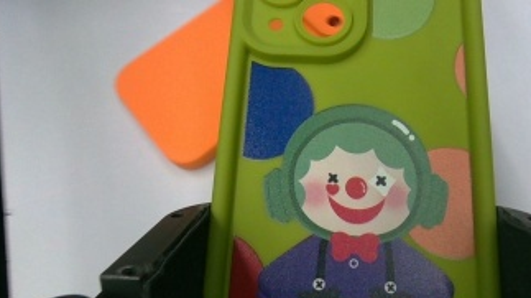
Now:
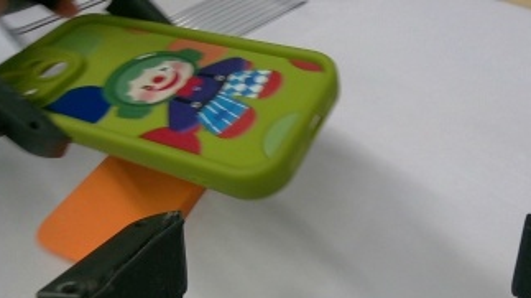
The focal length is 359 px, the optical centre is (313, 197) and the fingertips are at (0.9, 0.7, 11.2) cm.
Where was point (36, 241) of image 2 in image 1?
[114, 85]
